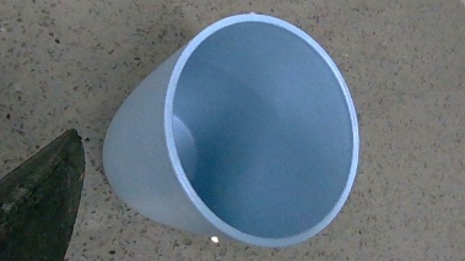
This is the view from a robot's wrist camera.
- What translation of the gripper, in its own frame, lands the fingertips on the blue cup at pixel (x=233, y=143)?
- 1.2 cm left, 8.2 cm down, 10.8 cm forward
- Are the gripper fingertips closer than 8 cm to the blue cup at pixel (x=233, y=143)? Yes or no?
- no
